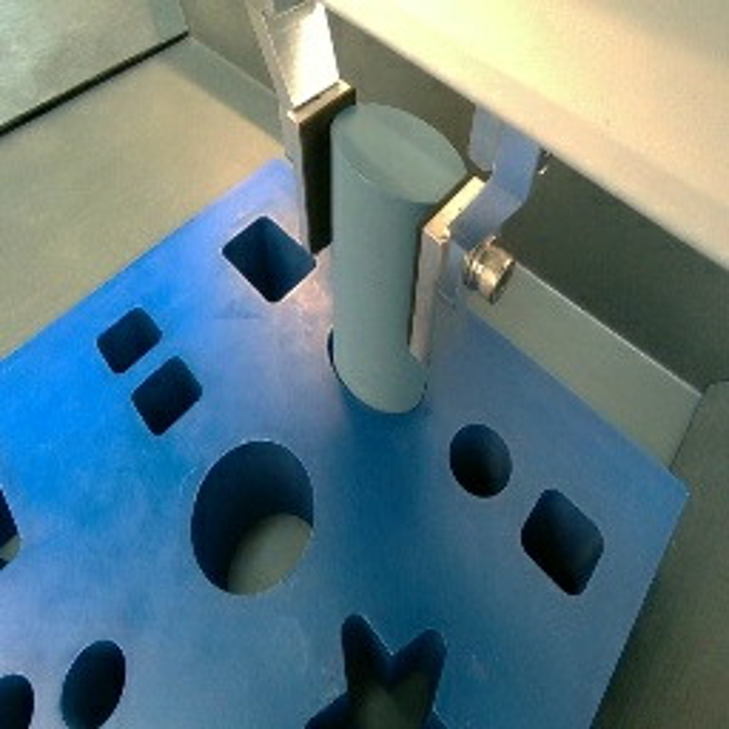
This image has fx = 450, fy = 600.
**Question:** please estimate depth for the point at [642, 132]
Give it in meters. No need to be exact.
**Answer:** roughly 0.06 m

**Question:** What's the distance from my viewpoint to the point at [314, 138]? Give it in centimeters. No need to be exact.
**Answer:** roughly 13 cm

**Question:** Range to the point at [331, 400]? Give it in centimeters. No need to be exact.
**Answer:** roughly 18 cm

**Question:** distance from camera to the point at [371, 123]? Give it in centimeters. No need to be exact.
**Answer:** roughly 13 cm

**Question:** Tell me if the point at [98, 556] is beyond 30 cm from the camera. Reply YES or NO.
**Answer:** NO

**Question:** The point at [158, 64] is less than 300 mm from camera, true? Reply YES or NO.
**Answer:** NO

